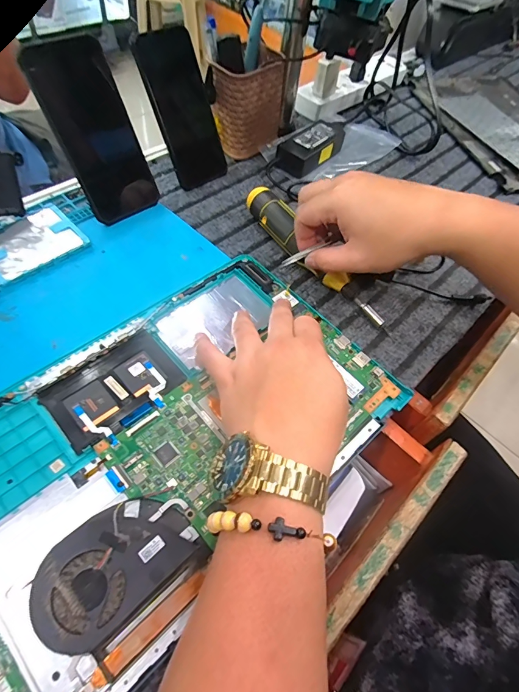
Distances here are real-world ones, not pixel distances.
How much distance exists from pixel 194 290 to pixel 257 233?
0.405 ft

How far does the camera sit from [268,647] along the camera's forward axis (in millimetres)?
178

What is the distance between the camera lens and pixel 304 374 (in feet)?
0.869

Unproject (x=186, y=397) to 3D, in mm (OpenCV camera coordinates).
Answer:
(-63, 44, 324)

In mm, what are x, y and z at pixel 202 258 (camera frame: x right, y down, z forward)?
(-63, -97, 420)

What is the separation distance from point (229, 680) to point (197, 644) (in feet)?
0.082

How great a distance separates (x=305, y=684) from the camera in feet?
0.587

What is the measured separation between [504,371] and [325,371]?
1201 millimetres

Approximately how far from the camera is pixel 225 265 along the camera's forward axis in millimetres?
414

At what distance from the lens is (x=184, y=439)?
0.304 metres

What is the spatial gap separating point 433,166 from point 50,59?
518 millimetres

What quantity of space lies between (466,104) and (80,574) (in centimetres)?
89.3

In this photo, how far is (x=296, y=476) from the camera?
22.1 centimetres

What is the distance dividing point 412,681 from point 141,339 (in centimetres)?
34.5

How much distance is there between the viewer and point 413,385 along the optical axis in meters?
0.364

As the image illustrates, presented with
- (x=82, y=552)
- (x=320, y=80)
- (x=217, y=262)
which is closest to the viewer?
(x=82, y=552)

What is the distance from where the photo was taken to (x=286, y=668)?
0.177 m

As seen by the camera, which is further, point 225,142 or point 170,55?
point 225,142

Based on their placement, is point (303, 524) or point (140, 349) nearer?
point (303, 524)

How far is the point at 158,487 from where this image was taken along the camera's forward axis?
0.926 ft

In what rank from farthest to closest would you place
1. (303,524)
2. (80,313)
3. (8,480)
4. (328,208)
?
1. (80,313)
2. (328,208)
3. (8,480)
4. (303,524)

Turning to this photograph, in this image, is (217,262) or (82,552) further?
(217,262)

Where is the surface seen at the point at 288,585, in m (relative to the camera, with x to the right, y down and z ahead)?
(0.015, 0.122, 0.193)
